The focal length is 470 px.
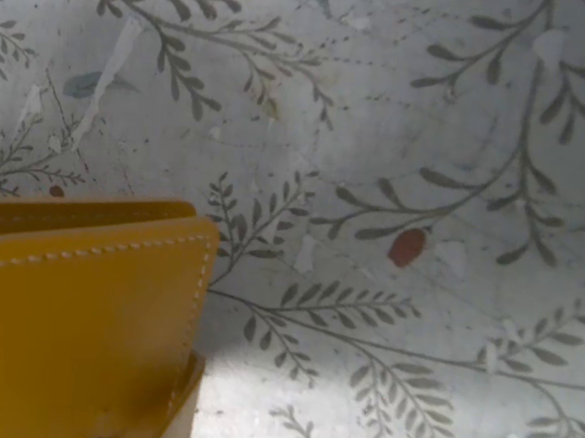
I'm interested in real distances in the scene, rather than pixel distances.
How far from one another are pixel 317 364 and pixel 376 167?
55 millimetres

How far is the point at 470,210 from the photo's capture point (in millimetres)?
143

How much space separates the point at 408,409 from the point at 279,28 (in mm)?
106

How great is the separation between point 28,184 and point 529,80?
14.0cm

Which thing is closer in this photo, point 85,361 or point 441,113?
point 85,361

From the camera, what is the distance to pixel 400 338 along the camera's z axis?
0.145m

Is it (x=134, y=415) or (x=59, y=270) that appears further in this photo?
(x=134, y=415)

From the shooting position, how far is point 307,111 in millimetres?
138

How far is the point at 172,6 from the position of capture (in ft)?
0.432

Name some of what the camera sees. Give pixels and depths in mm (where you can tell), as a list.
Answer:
- card holder (12, 323): 70 mm
- strap (183, 385)

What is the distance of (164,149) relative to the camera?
13.6 centimetres

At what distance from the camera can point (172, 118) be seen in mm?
135

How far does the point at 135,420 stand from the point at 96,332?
0.030 m

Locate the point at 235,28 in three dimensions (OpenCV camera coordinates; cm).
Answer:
(-1.7, -5.1, 13.4)

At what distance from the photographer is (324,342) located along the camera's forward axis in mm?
144

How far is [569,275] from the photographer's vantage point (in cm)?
14.6

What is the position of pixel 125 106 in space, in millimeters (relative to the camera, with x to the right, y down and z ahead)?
(-50, -32, 133)

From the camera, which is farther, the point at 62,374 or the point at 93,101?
the point at 93,101
